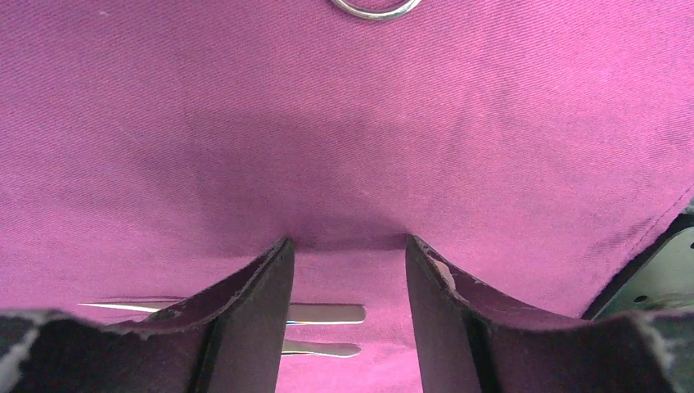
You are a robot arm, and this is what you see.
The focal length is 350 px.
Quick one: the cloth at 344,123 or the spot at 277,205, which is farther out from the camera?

the spot at 277,205

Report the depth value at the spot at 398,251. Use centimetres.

roughly 15.5 cm

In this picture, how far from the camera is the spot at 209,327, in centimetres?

roughly 6.2 cm

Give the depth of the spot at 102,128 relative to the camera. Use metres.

roughly 0.110 m

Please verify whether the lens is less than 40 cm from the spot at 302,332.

yes

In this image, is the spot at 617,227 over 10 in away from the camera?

no

